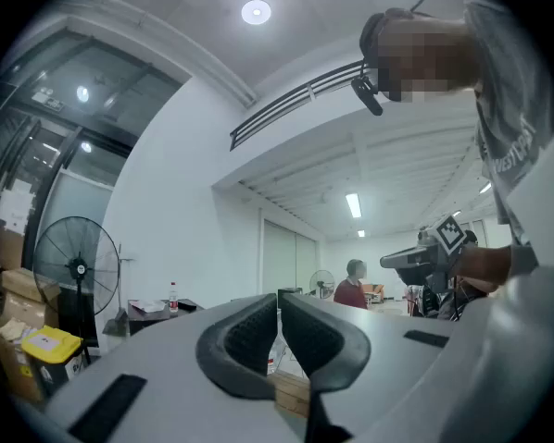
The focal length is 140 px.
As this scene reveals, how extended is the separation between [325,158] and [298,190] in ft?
2.841

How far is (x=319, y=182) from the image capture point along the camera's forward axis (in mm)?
2296

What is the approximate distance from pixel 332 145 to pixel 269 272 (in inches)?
101.76

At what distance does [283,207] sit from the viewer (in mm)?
3290

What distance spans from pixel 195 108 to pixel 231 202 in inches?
70.07

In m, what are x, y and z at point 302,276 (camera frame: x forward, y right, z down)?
(4.085, 0.783, 1.717)

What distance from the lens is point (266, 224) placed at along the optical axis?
123.25 inches

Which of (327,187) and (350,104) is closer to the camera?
(350,104)

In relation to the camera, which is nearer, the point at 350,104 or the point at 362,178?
the point at 350,104

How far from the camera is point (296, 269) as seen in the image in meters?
3.884

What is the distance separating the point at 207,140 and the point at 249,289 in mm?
2594

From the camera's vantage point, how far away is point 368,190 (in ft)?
7.731

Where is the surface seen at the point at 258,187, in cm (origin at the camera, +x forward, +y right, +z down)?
(250.3, -32.9, -62.6)

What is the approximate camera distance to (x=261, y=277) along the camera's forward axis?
245.0 centimetres

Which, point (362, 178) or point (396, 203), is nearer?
point (362, 178)

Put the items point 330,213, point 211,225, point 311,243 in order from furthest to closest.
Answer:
point 311,243 > point 330,213 > point 211,225

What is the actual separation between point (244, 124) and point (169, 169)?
1.589 metres

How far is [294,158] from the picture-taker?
1824 millimetres

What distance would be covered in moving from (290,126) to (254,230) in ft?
5.986

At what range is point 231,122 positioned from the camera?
8.185 ft

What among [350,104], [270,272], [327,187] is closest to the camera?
[350,104]

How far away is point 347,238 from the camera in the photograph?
5.234 m

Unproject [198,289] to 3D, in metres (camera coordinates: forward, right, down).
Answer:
(1.540, -0.998, 0.853)
